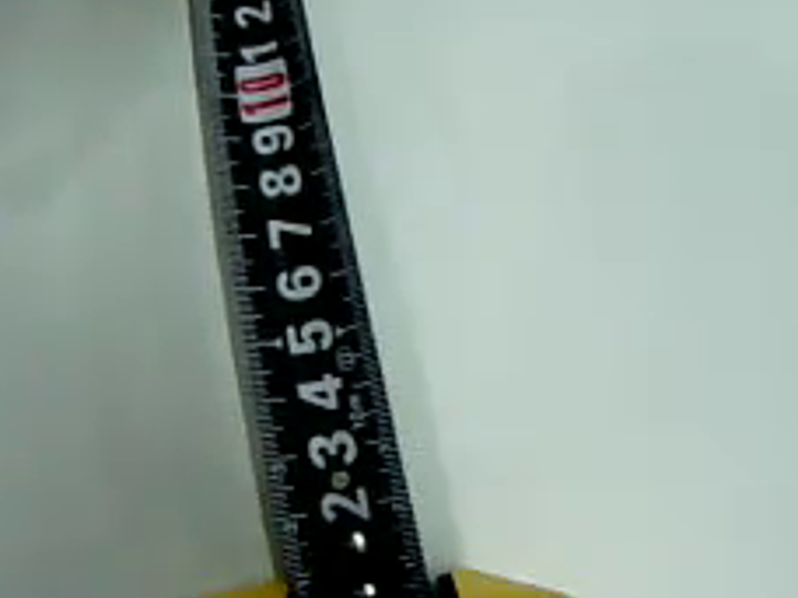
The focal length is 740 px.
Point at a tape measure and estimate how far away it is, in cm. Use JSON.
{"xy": [316, 407], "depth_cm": 11.6}
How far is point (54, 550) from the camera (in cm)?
12.6
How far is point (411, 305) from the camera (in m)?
0.141
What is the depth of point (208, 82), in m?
0.137
